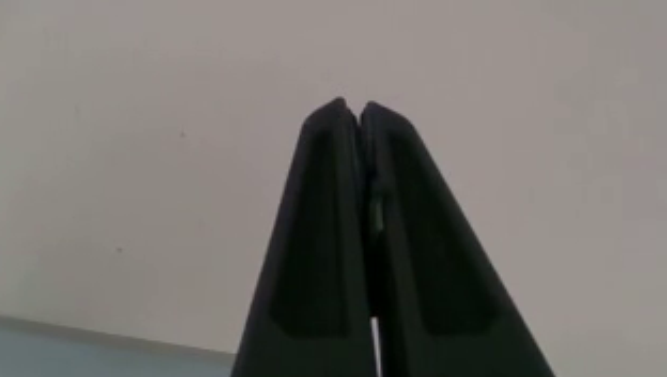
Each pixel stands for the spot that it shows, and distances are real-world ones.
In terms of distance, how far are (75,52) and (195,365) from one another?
0.713 ft

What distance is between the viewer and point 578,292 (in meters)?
0.324

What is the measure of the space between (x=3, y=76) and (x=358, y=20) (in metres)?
0.223

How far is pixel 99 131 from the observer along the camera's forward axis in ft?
1.298

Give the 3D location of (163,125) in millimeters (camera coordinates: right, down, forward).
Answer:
(-97, -36, 394)

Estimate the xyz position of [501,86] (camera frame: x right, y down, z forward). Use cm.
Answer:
(9.4, -5.7, 39.3)

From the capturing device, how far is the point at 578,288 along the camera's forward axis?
325mm

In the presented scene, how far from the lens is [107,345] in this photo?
1.093 ft

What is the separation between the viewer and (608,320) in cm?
31.6

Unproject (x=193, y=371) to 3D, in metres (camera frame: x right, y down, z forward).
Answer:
(-0.068, 0.088, 0.342)

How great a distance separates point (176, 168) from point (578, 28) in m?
0.248

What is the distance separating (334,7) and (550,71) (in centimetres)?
13.8

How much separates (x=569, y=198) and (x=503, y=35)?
0.117 meters

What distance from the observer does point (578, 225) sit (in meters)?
0.342

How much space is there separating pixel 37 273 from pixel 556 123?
11.02 inches

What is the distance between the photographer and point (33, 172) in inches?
15.12

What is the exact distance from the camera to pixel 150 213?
0.363m

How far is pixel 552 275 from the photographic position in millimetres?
329
